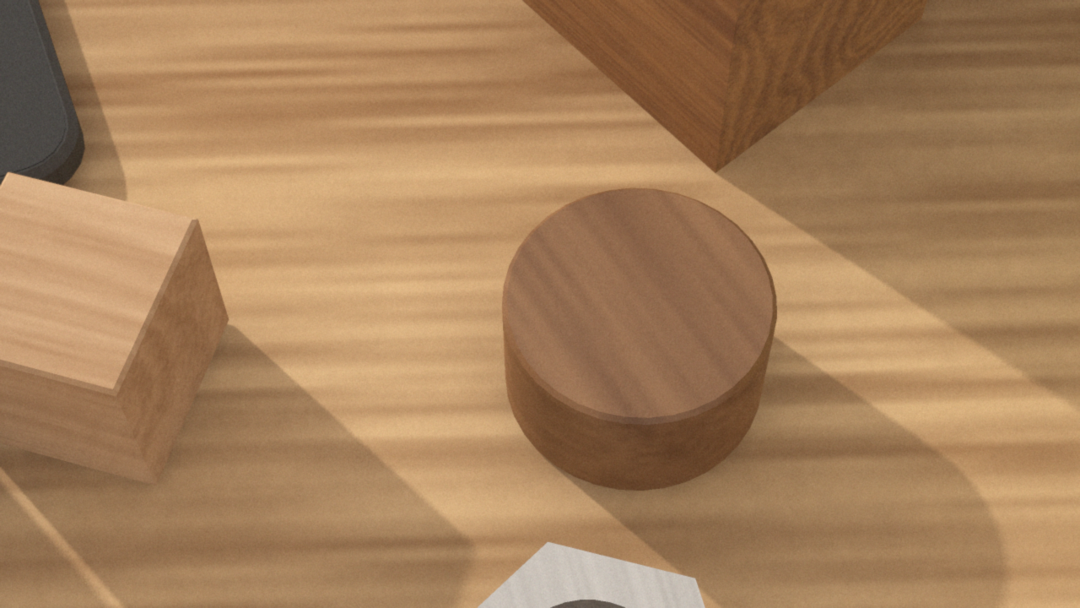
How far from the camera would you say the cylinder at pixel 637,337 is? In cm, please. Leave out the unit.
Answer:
28
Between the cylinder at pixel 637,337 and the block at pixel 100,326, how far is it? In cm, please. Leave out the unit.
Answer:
8
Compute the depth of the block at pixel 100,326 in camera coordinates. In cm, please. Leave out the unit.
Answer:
27
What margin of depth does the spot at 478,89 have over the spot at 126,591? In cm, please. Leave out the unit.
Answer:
5
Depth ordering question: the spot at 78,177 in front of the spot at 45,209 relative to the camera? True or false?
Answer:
False
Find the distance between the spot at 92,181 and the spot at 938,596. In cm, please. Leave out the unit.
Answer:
16
